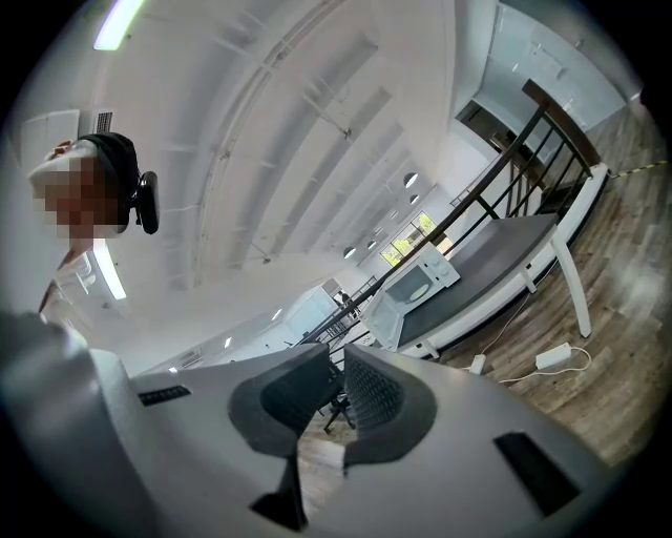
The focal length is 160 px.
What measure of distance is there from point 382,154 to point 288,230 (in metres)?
3.994

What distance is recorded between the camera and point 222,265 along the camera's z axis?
3702 mm

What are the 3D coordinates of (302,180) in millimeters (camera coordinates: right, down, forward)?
(-777, -2222, 3628)

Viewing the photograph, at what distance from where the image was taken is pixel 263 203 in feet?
10.404

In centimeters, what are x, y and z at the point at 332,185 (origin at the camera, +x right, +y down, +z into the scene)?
(-5.6, -251.0, 443.8)

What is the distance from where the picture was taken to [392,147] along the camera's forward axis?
434.0 centimetres

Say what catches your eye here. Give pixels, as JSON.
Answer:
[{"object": "microwave", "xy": [425, 278]}]

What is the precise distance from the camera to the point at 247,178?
8.165 feet

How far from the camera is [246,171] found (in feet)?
7.738

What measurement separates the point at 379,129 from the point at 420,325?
4.973m

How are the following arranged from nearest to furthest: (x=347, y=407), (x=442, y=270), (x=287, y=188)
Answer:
(x=442, y=270) → (x=347, y=407) → (x=287, y=188)

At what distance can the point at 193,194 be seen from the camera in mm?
1827

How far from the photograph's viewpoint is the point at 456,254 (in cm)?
119.7

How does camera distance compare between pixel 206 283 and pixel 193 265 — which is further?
pixel 206 283

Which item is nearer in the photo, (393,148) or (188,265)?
(188,265)

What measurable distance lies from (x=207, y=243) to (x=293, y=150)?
2.537m

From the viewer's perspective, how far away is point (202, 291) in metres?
3.510

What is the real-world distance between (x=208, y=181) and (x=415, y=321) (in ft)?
9.857
